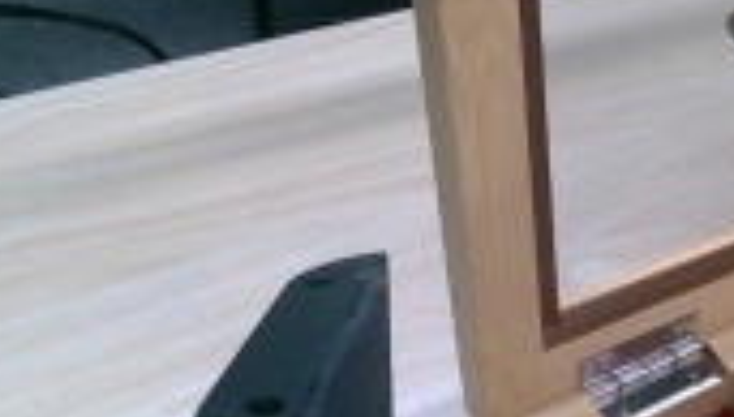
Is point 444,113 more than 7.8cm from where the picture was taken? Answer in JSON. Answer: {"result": true}
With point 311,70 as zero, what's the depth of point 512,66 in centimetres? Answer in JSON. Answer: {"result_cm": -25.3}
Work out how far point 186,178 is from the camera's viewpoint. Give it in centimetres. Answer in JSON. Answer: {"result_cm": 39.1}
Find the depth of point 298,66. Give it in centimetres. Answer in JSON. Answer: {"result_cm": 44.4}
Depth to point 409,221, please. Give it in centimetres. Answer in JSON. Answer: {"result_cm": 37.5}
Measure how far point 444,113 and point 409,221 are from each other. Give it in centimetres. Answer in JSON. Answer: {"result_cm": 18.5}
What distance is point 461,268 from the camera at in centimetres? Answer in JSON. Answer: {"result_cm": 20.8}
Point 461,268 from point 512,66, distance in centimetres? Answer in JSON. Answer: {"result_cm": 4.7}
